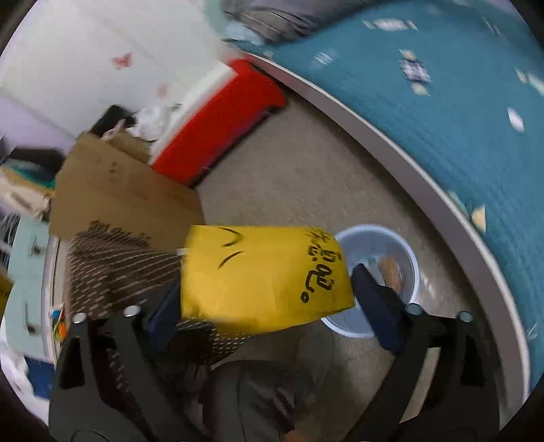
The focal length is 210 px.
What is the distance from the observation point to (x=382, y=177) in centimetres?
69.7

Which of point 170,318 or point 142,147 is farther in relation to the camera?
point 142,147

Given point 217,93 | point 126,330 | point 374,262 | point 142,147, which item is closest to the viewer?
point 126,330

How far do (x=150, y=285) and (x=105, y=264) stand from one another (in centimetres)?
6.6

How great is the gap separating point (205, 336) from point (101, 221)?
82.4 cm

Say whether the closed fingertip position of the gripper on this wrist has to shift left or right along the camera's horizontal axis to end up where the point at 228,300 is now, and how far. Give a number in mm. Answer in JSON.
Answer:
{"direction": "left", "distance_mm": 20}

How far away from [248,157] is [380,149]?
33.47 inches

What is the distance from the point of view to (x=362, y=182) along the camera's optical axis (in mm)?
740

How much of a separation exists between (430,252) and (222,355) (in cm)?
64.8

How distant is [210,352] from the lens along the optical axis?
0.279 meters

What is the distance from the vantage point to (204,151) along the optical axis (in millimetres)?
1108

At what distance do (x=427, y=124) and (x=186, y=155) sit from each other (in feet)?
3.659

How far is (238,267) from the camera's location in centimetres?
9.2

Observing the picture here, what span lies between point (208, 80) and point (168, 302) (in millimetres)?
1202

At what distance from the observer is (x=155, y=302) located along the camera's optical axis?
7.5 cm

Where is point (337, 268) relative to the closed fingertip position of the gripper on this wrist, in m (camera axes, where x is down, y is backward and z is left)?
(-0.005, 0.023, -0.034)

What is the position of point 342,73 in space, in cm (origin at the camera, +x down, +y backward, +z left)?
(-32.4, -40.3, -16.5)

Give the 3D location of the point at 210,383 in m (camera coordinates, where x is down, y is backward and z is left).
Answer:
(0.267, -0.228, 0.096)

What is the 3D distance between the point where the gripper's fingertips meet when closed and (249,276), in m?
0.042

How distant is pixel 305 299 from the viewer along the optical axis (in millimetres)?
90

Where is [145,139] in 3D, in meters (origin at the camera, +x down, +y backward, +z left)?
(-0.409, -1.007, 0.742)

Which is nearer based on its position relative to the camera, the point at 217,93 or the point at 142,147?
the point at 217,93

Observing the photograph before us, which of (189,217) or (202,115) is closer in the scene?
(202,115)

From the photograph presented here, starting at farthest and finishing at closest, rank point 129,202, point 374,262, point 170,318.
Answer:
point 129,202 > point 374,262 > point 170,318

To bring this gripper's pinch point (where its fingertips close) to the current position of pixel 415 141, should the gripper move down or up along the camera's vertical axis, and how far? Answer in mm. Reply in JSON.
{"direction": "up", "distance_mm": 148}

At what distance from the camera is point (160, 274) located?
255mm

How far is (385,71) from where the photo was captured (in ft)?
1.112
